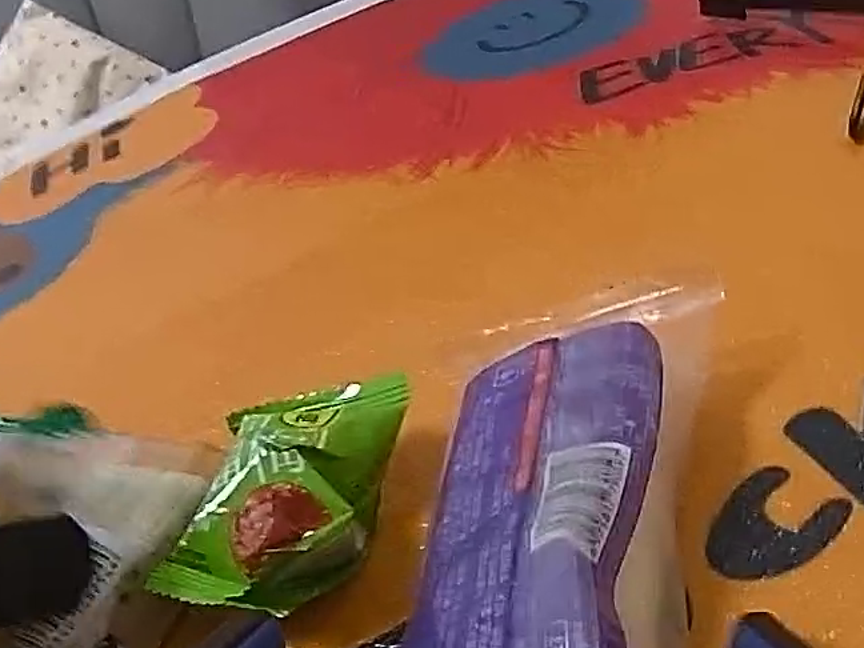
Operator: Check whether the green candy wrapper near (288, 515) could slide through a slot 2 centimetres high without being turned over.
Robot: No.
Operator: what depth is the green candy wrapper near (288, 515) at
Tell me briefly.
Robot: The green candy wrapper near (288, 515) has a depth from the camera of 19.2 centimetres.
